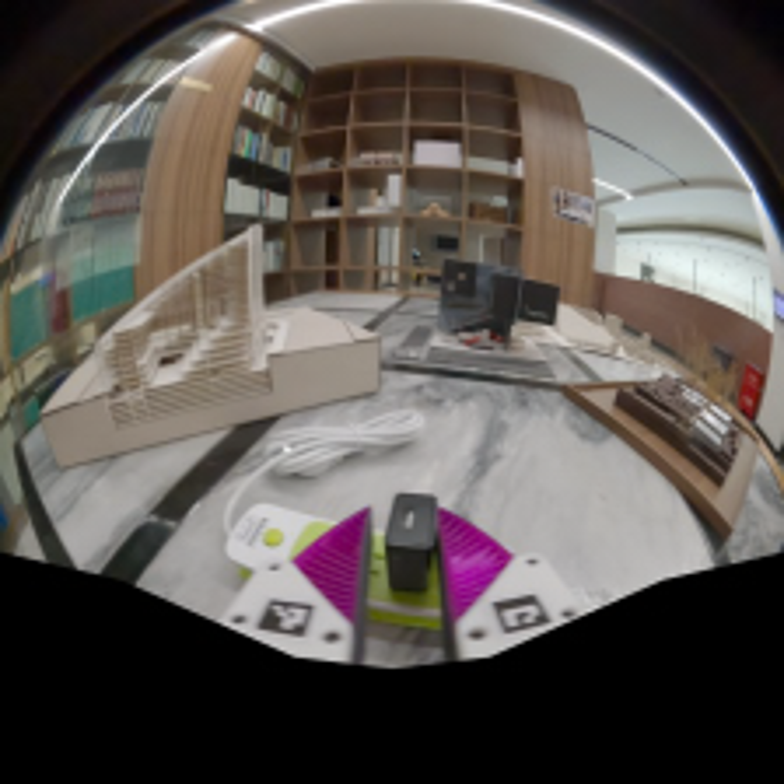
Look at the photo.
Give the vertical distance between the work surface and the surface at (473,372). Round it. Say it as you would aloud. zero centimetres
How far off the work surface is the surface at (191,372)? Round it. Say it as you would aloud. nine centimetres
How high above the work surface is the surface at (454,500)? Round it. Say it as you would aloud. zero centimetres
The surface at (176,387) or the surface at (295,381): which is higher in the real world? the surface at (176,387)
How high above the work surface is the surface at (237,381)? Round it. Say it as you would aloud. six centimetres
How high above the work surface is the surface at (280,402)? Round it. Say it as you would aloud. two centimetres
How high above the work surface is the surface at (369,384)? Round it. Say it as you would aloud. two centimetres
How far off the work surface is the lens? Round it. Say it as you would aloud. twenty-one centimetres
